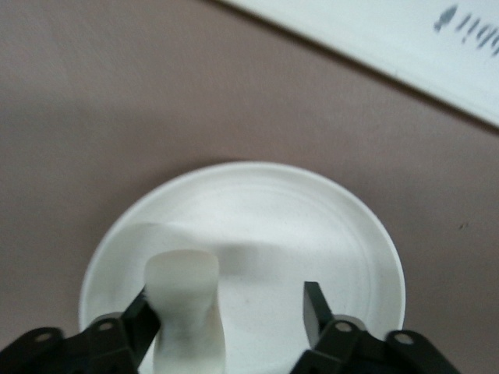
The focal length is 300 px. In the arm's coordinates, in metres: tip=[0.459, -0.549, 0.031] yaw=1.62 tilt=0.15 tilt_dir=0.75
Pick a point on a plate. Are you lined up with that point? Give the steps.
Plate: pixel (311, 226)
Where the gripper would land: (231, 275)
Offset right in the picture ~ 0.052 m
Offset up in the picture ~ 0.031 m
Picture right, in the arm's axes = (cos(yaw), sin(yaw)) = (cos(1.62), sin(1.62)) = (-0.049, 0.999)
Picture up, in the arm's axes = (-sin(yaw), cos(yaw)) = (-0.999, -0.049)
Move = offset right * picture right + offset up * picture up = 0.052 * (-0.049, 0.999) + 0.031 * (-0.999, -0.049) = (-0.034, 0.050) m
Target = tip + move = (0.459, -0.549) + (-0.034, 0.050) = (0.425, -0.499) m
Length of the move = sqrt((-0.034)**2 + 0.050**2) = 0.060 m
Lined up (within 0.02 m)? 0.060 >= 0.02, so no
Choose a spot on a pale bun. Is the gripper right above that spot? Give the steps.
Pale bun: pixel (184, 312)
Where the gripper would land: (231, 275)
Offset right in the picture ~ -0.022 m
Offset up in the picture ~ 0.014 m (measured in the arm's xy plane; from this camera angle, the point appears below the landing spot)
Picture right, in the arm's axes = (cos(yaw), sin(yaw)) = (cos(1.62), sin(1.62)) = (-0.049, 0.999)
Picture up, in the arm's axes = (-sin(yaw), cos(yaw)) = (-0.999, -0.049)
Move = offset right * picture right + offset up * picture up = -0.022 * (-0.049, 0.999) + 0.014 * (-0.999, -0.049) = (-0.013, -0.023) m
Target = tip + move = (0.459, -0.549) + (-0.013, -0.023) = (0.446, -0.572) m
Length of the move = sqrt((-0.013)**2 + (-0.023)**2) = 0.026 m
Lined up (within 0.02 m)? 0.026 >= 0.02, so no
